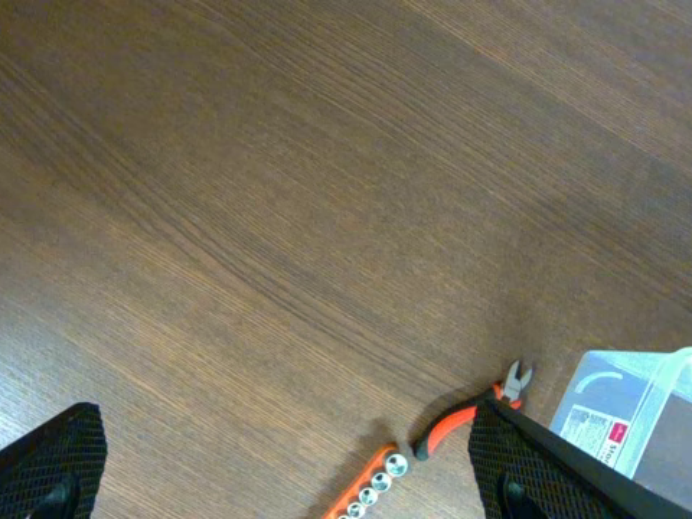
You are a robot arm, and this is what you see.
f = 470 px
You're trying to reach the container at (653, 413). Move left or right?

Looks like right.

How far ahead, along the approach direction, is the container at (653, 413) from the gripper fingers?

Approx. 13.6 cm.

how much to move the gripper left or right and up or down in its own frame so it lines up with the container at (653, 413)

Go 21.4 cm to the right and 12.9 cm down.

